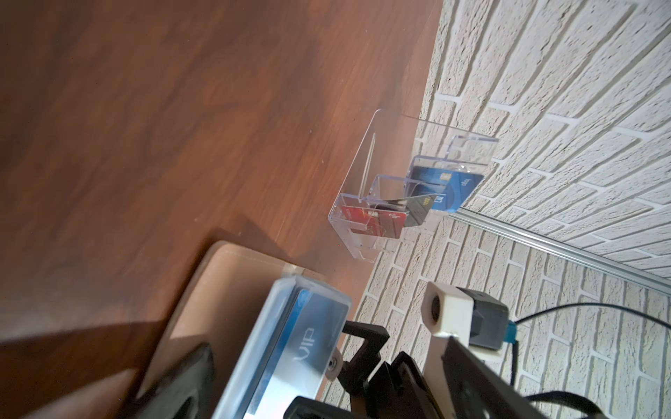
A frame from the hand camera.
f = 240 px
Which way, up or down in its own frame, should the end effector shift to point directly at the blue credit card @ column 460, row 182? up
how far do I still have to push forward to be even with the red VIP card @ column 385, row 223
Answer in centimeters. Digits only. 12.7
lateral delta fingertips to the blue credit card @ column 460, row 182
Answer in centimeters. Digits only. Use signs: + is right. +11.0
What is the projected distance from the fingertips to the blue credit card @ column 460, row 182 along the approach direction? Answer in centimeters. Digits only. 12.5
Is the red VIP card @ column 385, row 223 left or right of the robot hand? right
